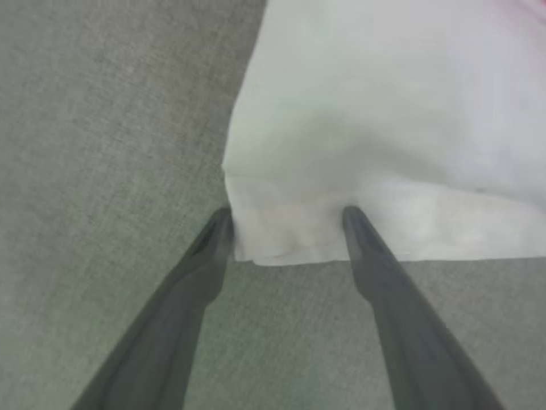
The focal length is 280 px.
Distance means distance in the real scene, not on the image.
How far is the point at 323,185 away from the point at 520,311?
0.305 ft

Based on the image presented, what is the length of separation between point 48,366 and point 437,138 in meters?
0.162

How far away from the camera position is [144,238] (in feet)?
0.321

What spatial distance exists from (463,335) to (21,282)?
16.4 cm

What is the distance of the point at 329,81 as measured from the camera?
8.5 cm

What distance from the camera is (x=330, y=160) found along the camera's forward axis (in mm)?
89

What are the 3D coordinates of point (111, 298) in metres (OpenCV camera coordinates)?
(-0.057, 0.033, 0.102)

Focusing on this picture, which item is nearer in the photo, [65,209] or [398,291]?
[398,291]

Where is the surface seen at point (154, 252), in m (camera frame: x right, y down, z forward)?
(-0.040, 0.016, 0.098)

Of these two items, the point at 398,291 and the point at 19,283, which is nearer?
the point at 398,291

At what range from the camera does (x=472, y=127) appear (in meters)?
0.085

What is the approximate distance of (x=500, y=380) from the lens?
0.339ft

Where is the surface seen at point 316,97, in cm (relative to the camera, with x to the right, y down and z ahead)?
(1.4, -3.4, 8.6)

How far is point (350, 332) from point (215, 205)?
0.066 meters

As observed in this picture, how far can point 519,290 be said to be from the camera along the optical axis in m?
0.096

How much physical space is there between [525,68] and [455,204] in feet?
0.171

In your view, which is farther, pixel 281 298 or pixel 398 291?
pixel 281 298

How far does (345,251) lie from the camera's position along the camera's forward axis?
0.095 m

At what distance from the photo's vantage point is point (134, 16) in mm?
88

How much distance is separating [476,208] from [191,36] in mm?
112

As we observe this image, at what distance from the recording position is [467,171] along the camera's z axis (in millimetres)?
87
